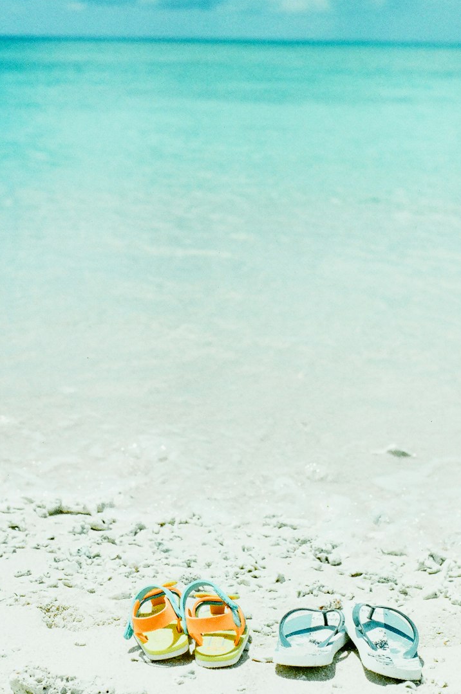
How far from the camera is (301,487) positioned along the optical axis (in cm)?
516

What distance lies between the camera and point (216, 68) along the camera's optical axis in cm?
6257

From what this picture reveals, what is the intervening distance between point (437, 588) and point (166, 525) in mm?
1589

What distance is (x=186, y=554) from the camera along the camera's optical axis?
14.1ft

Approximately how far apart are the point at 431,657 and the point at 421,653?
47mm

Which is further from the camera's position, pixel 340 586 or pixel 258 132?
pixel 258 132

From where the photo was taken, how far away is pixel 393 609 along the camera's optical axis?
3602mm

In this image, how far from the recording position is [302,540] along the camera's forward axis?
4454 mm

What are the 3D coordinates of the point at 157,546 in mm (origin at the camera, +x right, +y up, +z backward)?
(-406, -1111, -4375)

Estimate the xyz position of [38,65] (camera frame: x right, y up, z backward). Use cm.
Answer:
(-1465, 2157, -6031)

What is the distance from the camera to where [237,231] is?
10.9 meters

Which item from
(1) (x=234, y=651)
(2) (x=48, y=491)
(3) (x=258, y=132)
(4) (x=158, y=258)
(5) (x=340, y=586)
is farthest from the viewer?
(3) (x=258, y=132)

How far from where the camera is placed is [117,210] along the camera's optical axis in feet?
39.1

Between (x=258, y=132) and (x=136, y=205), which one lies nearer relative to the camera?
(x=136, y=205)

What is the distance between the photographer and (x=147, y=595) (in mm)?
3669

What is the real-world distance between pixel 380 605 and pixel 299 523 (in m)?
1.05

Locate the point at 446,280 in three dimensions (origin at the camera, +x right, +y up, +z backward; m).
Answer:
(2.49, 0.76, -9.00)

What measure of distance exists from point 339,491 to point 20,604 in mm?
2225

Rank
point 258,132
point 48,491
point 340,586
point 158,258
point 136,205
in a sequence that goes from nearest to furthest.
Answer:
1. point 340,586
2. point 48,491
3. point 158,258
4. point 136,205
5. point 258,132

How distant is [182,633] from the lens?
347 cm

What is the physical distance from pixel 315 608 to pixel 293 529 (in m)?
0.93

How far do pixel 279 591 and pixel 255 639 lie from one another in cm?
43
